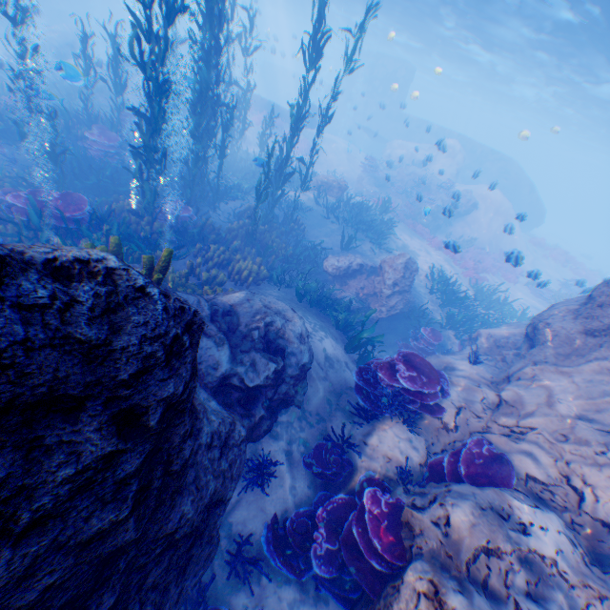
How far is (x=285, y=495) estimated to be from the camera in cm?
501

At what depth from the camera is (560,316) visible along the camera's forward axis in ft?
25.2

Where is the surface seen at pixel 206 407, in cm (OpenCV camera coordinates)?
(-120, 124, 370)

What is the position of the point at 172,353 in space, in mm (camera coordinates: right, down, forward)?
(-932, 338, 2139)

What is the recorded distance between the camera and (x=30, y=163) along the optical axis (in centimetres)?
1071

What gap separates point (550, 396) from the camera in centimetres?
579

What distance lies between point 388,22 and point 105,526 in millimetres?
42420

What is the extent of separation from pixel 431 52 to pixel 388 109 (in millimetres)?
7277

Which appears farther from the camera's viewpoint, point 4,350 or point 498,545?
point 498,545

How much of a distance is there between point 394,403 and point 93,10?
4943cm

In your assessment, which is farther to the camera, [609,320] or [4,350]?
[609,320]

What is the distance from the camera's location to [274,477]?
483 centimetres

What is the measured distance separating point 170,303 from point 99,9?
162 ft

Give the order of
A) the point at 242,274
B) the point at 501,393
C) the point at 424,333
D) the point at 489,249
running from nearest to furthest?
the point at 501,393
the point at 242,274
the point at 424,333
the point at 489,249

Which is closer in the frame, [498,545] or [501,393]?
[498,545]

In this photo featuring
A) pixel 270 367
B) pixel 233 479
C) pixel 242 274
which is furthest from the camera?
pixel 242 274

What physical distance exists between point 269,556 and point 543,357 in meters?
6.84

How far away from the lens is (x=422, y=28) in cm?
2772

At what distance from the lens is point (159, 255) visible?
8.03 meters

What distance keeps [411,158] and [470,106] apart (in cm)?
5108

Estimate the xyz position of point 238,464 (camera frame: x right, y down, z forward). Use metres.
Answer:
(-0.80, 1.92, 3.67)

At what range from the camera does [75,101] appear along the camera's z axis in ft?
54.8

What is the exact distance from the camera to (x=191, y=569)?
292cm
